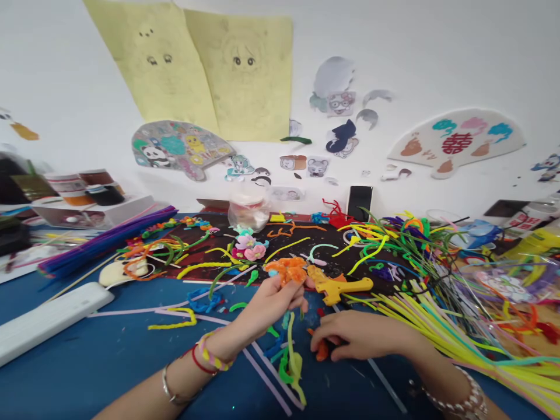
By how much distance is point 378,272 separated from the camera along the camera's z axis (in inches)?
15.44

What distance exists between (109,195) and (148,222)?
0.17m

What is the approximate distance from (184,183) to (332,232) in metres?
0.55

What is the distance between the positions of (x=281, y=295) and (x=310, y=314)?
15.3 cm

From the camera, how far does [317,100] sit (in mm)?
451

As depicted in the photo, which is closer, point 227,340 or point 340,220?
point 227,340

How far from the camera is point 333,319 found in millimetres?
254

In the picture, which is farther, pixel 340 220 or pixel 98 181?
pixel 98 181

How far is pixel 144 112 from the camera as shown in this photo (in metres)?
0.55

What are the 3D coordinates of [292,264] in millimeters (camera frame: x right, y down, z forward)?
(18, 98, 247)

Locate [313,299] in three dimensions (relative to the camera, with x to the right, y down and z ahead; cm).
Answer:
(6.6, 23.3, 34.8)

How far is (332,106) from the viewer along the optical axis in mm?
455

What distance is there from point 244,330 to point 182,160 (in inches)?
24.93

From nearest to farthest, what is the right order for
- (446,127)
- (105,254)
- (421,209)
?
(446,127)
(105,254)
(421,209)

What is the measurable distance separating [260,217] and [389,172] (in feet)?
1.41

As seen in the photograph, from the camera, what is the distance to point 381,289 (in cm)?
35.5

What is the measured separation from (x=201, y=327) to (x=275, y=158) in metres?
0.55

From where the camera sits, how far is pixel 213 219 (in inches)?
24.88

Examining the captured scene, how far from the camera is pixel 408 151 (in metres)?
0.49

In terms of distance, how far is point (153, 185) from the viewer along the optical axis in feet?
2.36

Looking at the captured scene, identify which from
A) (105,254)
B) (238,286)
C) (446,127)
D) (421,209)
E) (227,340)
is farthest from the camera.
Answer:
(421,209)

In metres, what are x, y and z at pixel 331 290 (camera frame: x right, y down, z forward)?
(0.099, 0.205, 0.336)
